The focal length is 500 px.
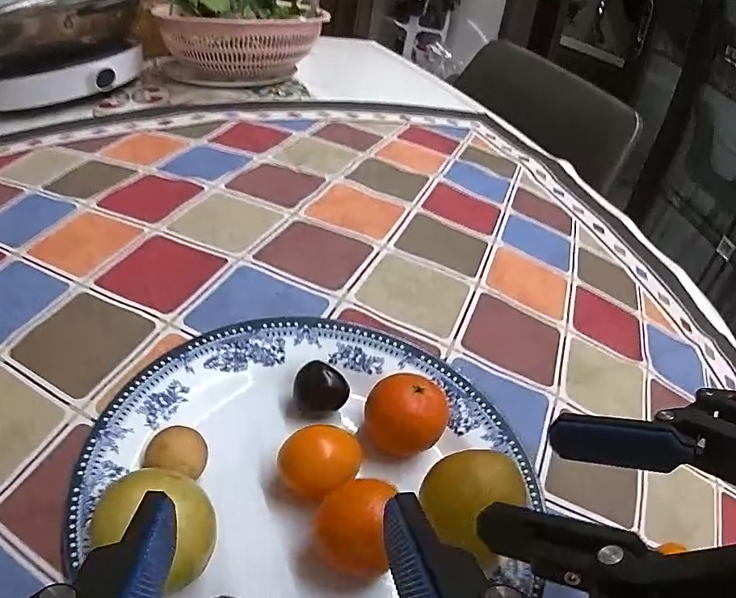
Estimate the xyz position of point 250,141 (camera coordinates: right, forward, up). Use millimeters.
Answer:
(-116, 489, 167)

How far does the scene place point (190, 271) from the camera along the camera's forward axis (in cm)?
31.5

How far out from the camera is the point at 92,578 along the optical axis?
2.83 inches

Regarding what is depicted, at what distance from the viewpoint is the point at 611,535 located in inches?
4.45

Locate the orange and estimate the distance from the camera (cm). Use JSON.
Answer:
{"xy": [355, 524], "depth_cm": 17.6}

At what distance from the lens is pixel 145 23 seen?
0.59 meters

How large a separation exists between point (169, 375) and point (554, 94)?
73.9cm

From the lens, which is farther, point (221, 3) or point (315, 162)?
point (221, 3)

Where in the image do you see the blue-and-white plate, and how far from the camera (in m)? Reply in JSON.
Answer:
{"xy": [205, 347], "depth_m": 0.249}

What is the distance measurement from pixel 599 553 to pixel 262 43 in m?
0.62

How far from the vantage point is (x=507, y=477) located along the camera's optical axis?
18.9cm

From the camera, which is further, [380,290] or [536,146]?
[536,146]

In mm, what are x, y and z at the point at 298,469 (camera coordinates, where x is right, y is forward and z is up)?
(-28, 197, -71)

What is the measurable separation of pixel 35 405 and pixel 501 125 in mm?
700

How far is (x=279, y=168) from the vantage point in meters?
0.45

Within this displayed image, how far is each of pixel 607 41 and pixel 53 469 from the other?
303.0cm

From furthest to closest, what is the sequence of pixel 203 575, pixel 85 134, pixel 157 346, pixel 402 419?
pixel 85 134
pixel 157 346
pixel 402 419
pixel 203 575

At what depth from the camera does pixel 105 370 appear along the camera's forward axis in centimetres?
24.0

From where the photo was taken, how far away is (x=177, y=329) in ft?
0.89
